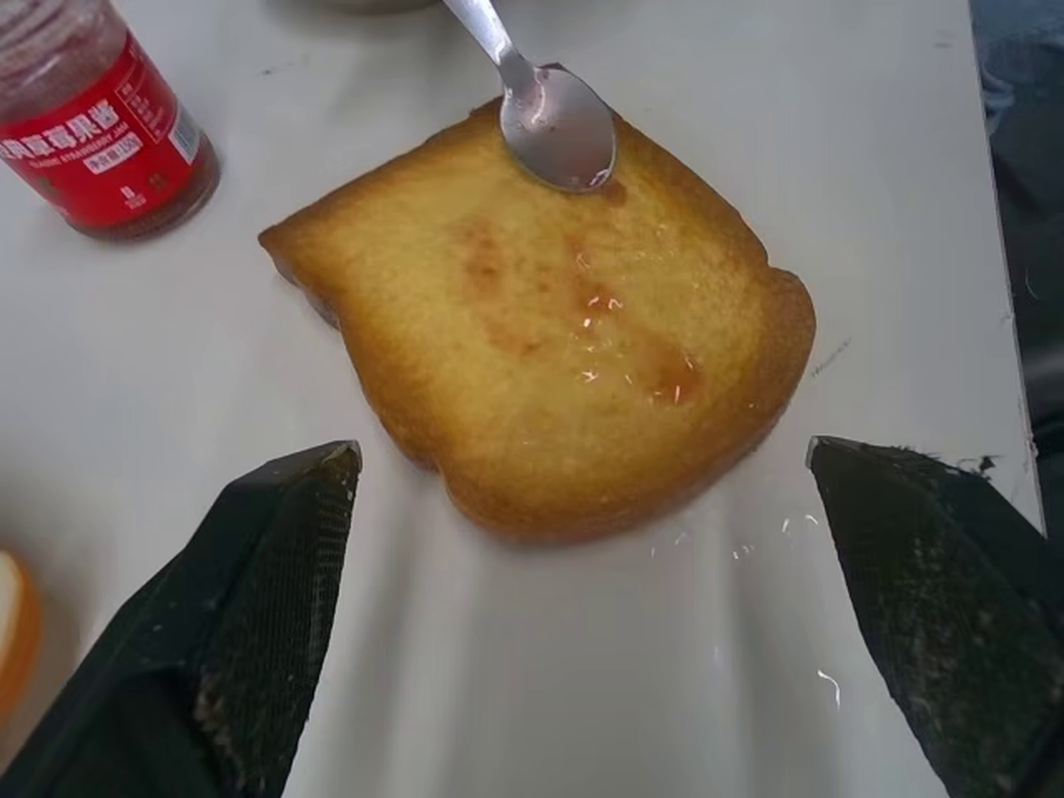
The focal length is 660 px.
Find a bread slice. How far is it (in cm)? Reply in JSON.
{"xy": [574, 353], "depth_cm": 15.4}
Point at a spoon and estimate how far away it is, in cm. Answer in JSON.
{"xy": [559, 133], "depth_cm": 18.5}
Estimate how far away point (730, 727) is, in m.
0.130
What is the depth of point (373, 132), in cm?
23.7
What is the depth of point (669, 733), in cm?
13.1
